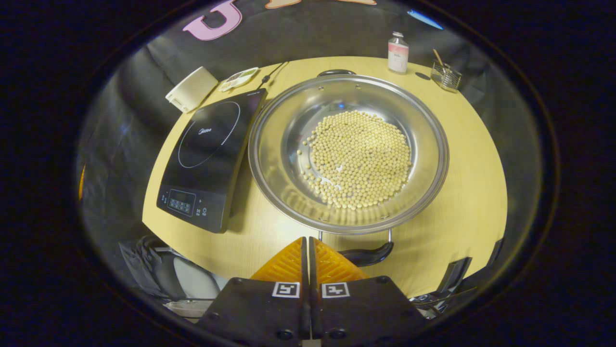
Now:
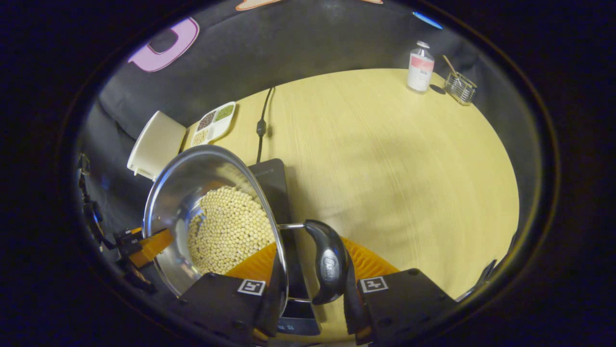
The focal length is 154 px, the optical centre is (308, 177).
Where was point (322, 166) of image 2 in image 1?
hidden
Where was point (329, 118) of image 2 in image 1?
hidden
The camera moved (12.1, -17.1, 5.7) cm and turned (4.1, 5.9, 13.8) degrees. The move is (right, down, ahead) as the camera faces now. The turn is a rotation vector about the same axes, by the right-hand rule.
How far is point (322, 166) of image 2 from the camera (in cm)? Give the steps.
Same point in image 1: hidden, so can't triangulate
Depth by eye: about 24.5 cm
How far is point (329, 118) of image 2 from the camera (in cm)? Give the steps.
Same point in image 1: hidden, so can't triangulate
Depth by eye: about 28.6 cm
